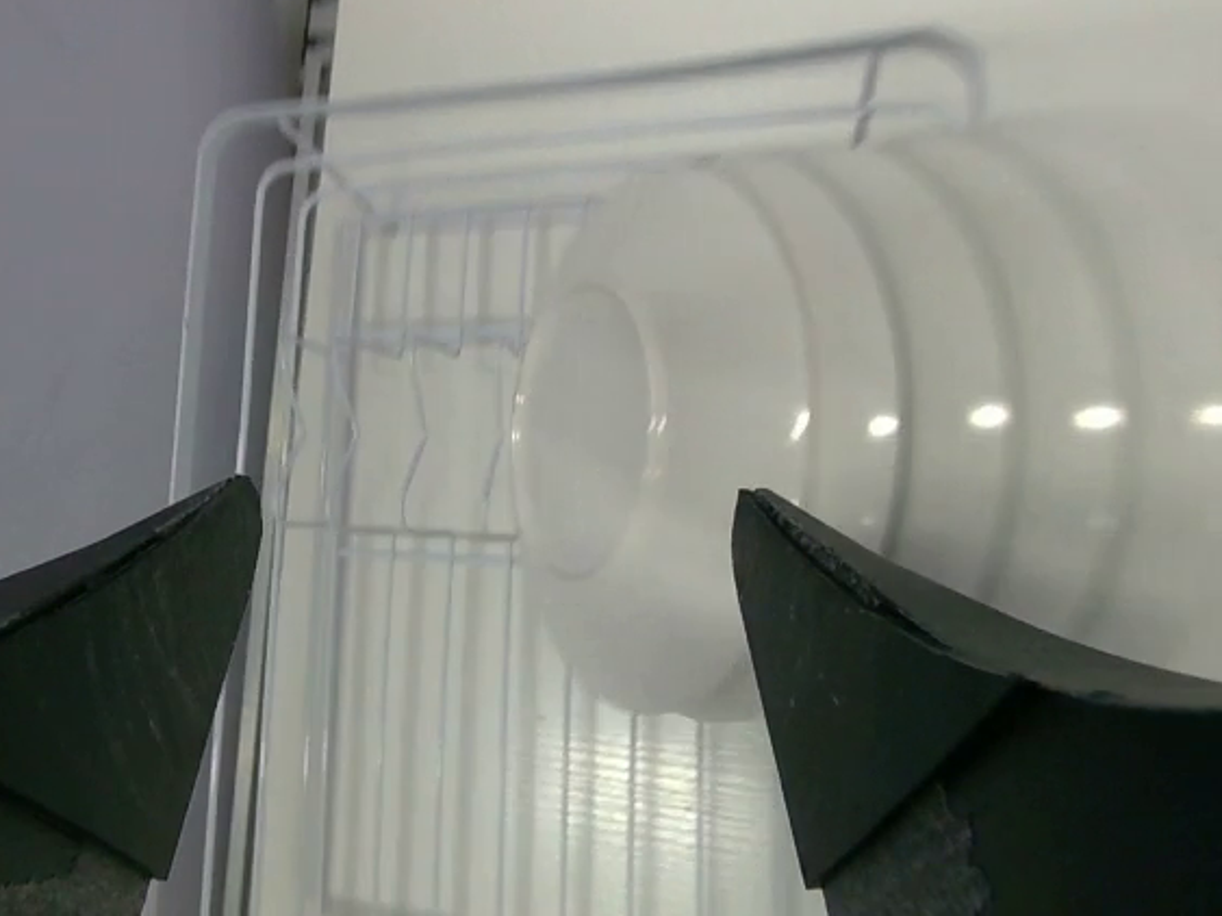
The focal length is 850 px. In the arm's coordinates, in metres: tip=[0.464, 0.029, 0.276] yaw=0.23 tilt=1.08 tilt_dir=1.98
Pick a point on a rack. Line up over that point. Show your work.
Rack: at (422, 765)
Going straight down, the gripper lands at: (631, 522)
Offset right in the picture ≈ -0.133 m
Offset up in the picture ≈ -0.117 m
Picture right, in the arm's axes = (cos(yaw), sin(yaw)) = (cos(0.23), sin(0.23)) = (0.974, 0.228)
Picture up, in the arm's axes = (-sin(yaw), cos(yaw)) = (-0.228, 0.974)
Move = offset right · picture right + offset up · picture up = -0.133 · (0.974, 0.228) + (-0.117) · (-0.228, 0.974) = (-0.103, -0.144) m
Goal = tip + move = (0.464, 0.029) + (-0.103, -0.144) = (0.361, -0.115) m
Distance to move = √((-0.103)² + (-0.144)²) = 0.177 m
Lined up before the move (within 0.02 m)? 0.177 ≥ 0.02, so no
